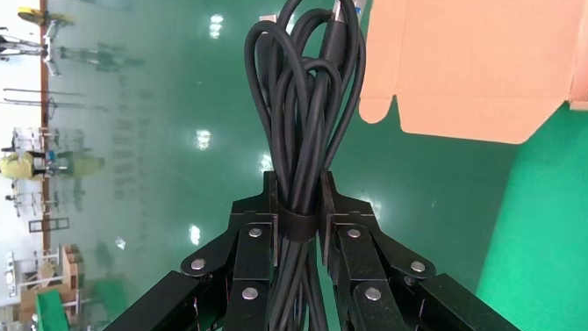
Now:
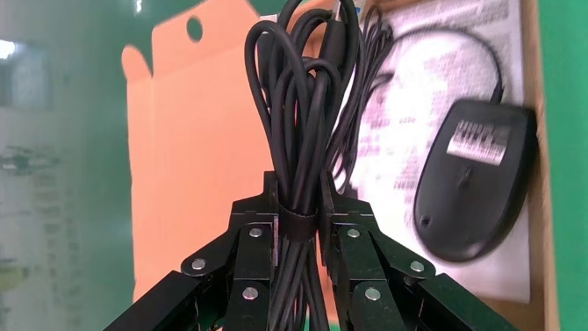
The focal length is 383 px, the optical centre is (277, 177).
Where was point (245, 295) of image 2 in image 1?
on the gripper
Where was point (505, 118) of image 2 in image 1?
out of view
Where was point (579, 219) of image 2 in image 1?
out of view
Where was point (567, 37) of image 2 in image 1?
out of view
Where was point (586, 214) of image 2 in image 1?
out of view
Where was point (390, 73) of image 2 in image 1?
out of view
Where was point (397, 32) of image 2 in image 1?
out of view
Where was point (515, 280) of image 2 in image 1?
out of view
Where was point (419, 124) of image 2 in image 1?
out of view
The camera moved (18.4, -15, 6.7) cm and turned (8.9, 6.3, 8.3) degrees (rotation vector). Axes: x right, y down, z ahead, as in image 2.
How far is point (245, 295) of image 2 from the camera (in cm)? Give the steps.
In image 1: it moves with the camera, so can't triangulate
Estimated depth ≈ 9.4 cm
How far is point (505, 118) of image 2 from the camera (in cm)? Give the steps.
In image 1: out of view, so can't triangulate
Estimated depth ≈ 21.8 cm
